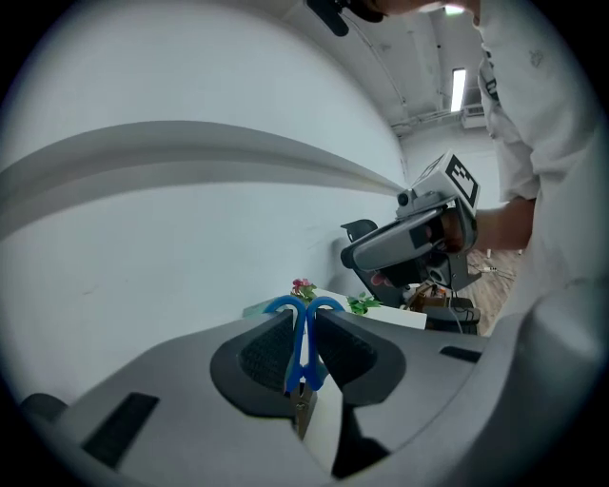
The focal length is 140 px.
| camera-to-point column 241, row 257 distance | 55.0 centimeters |
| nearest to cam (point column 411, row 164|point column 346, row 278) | Point column 346, row 278 |
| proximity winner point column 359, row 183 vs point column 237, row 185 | Point column 237, row 185 |
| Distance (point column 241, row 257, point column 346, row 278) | 87.6 centimeters |
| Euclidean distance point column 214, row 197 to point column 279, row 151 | 37.1 centimeters |
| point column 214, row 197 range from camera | 46.9 centimeters |
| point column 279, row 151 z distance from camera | 61.4 centimeters |
